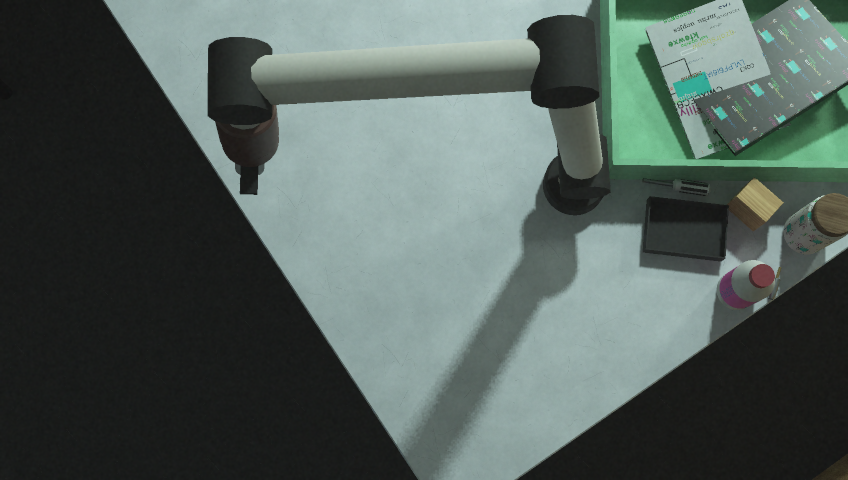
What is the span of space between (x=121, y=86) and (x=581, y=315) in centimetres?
119.8

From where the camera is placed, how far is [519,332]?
4.997 ft

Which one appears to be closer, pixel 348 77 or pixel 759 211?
pixel 348 77

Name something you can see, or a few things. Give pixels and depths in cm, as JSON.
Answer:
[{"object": "block", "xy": [754, 204], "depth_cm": 150.2}, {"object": "book", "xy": [706, 63], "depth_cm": 156.3}]

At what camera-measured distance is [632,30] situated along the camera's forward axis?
1.614 meters

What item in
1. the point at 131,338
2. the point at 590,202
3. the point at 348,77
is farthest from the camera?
the point at 131,338

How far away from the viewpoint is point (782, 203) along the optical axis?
1.502 meters

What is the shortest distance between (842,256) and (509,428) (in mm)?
1033

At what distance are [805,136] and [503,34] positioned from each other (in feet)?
1.514

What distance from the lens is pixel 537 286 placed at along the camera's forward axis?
153.7 cm

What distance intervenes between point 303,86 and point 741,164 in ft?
2.226

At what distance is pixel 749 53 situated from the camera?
1556mm

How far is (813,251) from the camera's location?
152.1cm

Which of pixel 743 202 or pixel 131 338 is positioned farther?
pixel 131 338

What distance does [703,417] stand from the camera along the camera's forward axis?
2130 millimetres

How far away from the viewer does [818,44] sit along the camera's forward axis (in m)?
1.551

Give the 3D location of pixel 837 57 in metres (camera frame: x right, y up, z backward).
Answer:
(0.581, 0.257, -1.539)

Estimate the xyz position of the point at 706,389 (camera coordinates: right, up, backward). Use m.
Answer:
(0.553, -0.292, -2.141)
